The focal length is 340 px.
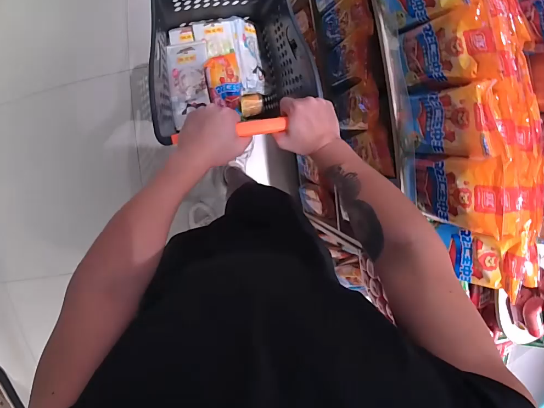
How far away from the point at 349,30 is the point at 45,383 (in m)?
0.893

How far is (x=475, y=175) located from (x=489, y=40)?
0.727 feet

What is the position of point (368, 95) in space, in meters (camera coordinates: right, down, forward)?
(0.229, -0.259, 0.750)

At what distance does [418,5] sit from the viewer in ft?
1.616

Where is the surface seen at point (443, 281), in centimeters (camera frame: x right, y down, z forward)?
(16.6, 7.4, 28.9)

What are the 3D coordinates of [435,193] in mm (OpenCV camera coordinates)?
(292, -20, 552)

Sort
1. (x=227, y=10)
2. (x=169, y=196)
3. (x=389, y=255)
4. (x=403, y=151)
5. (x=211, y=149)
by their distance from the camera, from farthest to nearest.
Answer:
1. (x=227, y=10)
2. (x=403, y=151)
3. (x=211, y=149)
4. (x=169, y=196)
5. (x=389, y=255)

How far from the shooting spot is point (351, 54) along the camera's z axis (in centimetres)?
77.7

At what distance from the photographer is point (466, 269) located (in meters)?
0.572

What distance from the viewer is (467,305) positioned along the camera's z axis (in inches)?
10.95

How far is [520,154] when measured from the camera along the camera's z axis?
448mm

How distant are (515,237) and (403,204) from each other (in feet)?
0.928

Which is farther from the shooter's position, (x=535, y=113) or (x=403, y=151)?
(x=403, y=151)

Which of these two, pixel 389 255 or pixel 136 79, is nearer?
pixel 389 255

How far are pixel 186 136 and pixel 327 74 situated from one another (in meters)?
0.603

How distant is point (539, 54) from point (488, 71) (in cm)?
17.0

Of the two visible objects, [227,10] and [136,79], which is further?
[136,79]

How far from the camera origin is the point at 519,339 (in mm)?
558

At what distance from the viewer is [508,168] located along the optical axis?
44.2 cm

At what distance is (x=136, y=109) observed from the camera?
125.4 centimetres

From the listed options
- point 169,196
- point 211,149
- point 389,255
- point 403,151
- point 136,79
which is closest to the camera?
point 389,255

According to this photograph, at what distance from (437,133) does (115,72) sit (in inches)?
47.00

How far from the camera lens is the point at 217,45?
3.377ft
